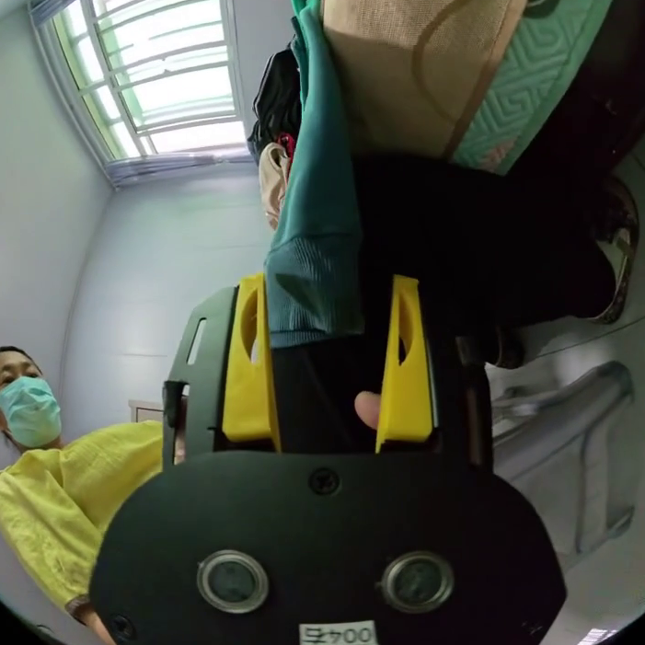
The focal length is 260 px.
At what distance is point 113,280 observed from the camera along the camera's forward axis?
3008mm

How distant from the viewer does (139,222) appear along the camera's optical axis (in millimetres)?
3278

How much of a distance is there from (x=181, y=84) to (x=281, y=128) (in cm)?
305.9

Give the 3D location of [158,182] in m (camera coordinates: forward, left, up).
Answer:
(3.491, 2.922, 2.340)

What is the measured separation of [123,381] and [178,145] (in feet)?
12.29

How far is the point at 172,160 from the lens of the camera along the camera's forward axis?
10.620 ft

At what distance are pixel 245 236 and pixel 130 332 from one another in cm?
208.7

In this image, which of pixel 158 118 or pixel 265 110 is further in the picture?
pixel 158 118

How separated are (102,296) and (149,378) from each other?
1493 millimetres

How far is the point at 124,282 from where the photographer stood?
3023 mm

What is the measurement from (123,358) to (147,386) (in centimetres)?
53.5

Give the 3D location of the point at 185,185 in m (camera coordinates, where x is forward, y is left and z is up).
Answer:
(3.505, 2.335, 2.213)

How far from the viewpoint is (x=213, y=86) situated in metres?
2.39

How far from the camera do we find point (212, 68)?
2.08m

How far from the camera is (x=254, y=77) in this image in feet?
7.28

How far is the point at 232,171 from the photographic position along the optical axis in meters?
3.63

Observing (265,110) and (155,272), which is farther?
(155,272)

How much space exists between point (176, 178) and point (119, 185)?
1.22 metres

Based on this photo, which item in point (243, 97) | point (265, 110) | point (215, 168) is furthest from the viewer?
point (215, 168)

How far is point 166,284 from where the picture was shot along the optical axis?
3087 millimetres

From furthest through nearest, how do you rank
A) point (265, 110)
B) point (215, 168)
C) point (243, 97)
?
point (215, 168) > point (243, 97) > point (265, 110)

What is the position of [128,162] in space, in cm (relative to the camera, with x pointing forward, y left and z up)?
(302.4, 337.0, 257.0)

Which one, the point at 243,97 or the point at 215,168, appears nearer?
the point at 243,97
